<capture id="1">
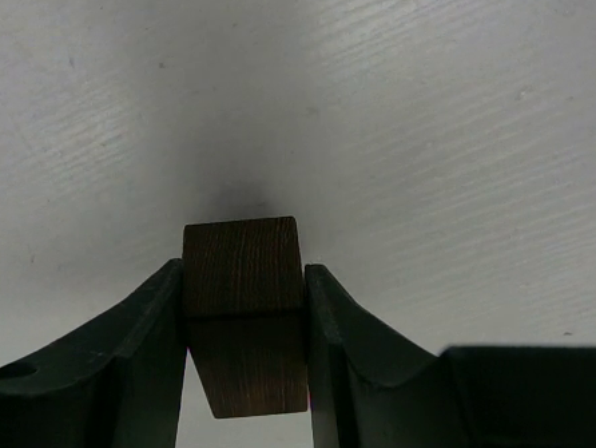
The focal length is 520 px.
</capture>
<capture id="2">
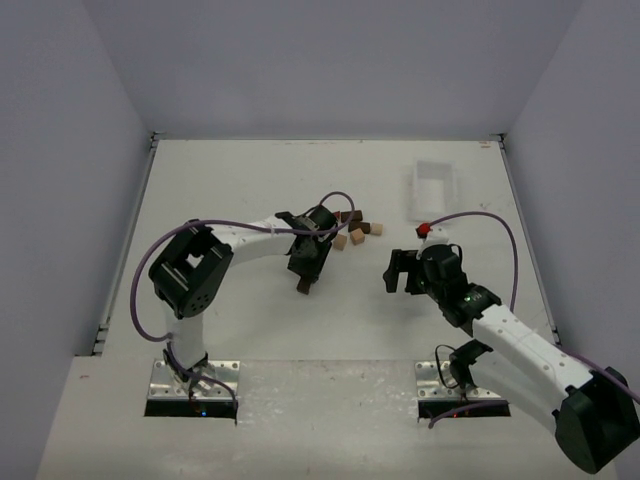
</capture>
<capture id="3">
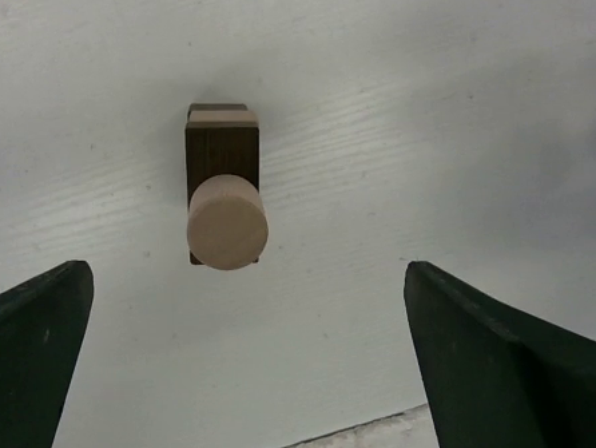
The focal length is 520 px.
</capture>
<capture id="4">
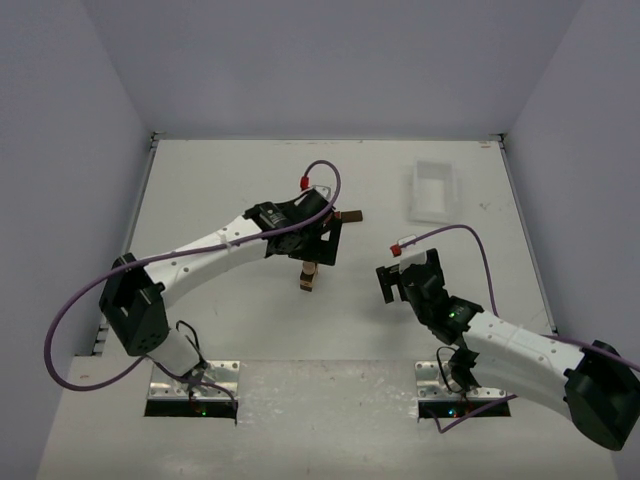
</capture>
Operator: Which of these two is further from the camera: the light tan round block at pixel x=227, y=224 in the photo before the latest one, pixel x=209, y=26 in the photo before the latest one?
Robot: pixel x=209, y=26 in the photo before the latest one
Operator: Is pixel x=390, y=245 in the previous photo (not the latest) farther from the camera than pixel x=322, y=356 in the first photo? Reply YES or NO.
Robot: YES
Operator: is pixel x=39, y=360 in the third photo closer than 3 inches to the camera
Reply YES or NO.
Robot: NO
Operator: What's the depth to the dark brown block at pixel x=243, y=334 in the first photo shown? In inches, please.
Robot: 5.2 inches
